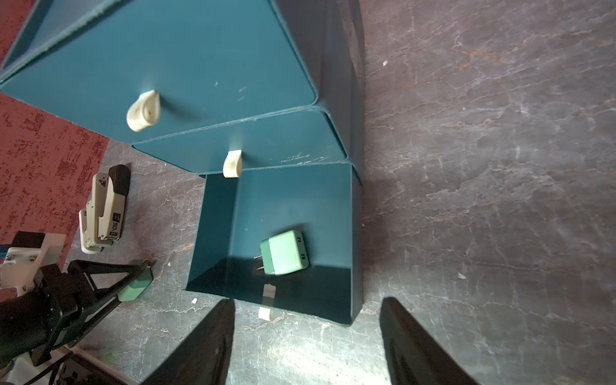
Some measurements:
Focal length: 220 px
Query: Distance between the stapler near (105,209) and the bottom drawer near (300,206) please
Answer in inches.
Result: The distance is about 15.9 inches.
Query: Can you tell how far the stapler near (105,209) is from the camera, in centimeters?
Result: Maybe 41.5 centimeters.
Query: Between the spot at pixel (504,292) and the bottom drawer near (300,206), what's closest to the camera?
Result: Should be the spot at pixel (504,292).
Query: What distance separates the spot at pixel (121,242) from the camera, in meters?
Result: That's 0.410 meters.
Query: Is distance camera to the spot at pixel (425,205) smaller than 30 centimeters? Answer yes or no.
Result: yes
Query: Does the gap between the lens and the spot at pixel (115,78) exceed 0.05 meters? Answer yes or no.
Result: yes
